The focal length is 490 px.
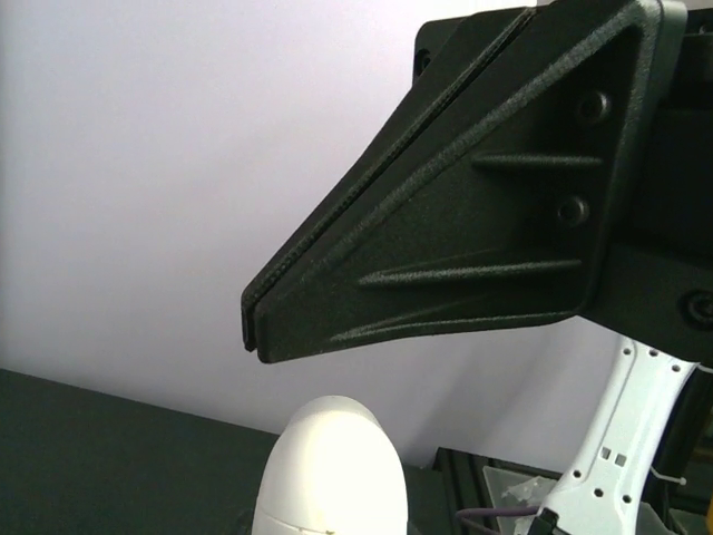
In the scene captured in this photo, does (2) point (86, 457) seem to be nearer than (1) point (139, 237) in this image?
Yes

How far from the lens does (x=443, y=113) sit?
9.4cm

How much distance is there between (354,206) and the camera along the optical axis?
0.301 feet

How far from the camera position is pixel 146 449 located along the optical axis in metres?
0.58

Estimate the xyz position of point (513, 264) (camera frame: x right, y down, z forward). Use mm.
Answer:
(33, -1, 106)

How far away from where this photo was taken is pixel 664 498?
672mm

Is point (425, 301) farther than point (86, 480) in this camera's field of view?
No

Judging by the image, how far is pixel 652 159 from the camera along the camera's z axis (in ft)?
0.35

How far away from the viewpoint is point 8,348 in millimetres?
715

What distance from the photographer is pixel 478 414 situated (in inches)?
27.48

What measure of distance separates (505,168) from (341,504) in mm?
77

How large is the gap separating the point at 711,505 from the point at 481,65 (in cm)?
76.5

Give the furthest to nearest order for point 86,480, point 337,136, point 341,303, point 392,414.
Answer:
point 392,414, point 337,136, point 86,480, point 341,303

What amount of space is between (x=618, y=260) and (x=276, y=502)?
3.57 inches

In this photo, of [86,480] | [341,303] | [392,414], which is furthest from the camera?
[392,414]

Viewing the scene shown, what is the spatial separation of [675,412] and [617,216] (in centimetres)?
69.1

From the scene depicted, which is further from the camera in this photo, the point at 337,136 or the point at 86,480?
the point at 337,136

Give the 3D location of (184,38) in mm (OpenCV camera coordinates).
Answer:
(-219, -291, 600)

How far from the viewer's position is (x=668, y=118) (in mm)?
103

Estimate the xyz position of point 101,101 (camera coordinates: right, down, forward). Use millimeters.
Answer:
(-340, -221, 622)

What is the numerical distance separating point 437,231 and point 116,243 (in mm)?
672

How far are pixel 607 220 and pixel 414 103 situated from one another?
0.05 m

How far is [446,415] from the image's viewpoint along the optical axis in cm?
70.0
